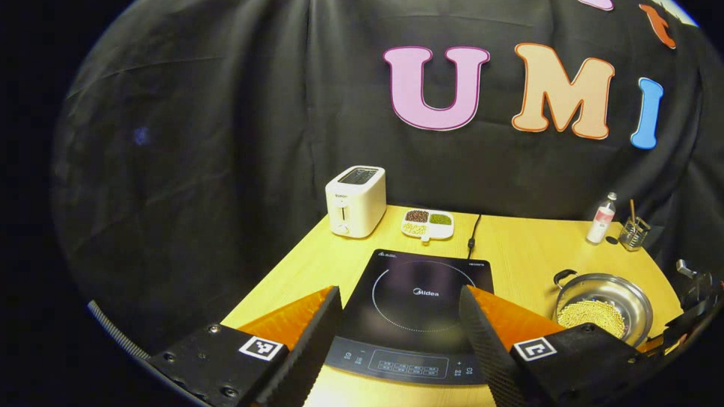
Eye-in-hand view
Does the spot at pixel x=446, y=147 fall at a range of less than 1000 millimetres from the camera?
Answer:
Yes.
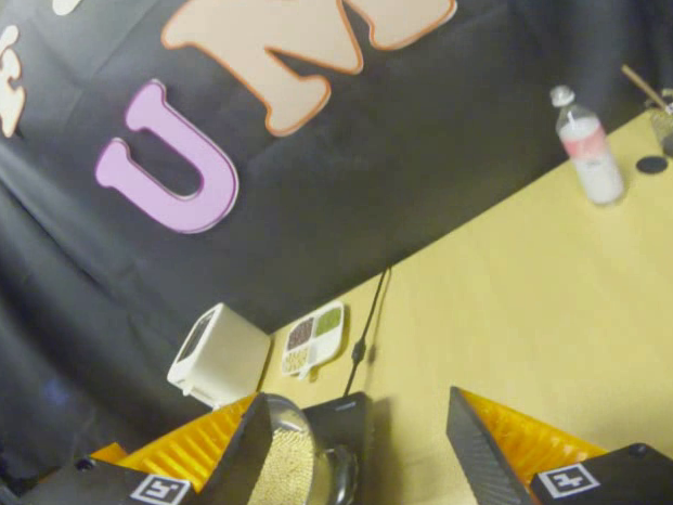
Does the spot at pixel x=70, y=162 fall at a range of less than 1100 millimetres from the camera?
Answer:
Yes.
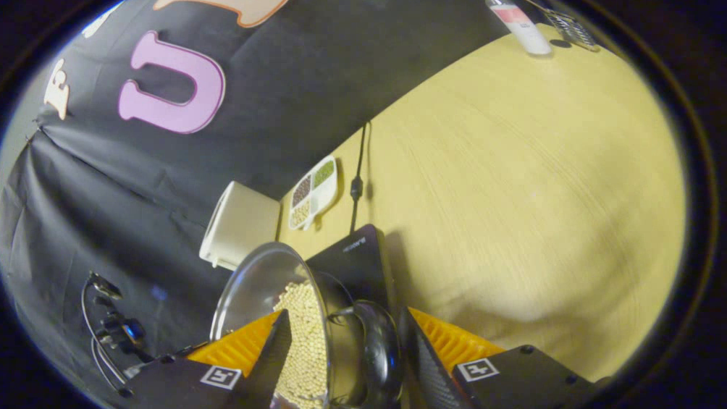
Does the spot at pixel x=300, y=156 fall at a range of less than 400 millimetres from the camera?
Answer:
No.
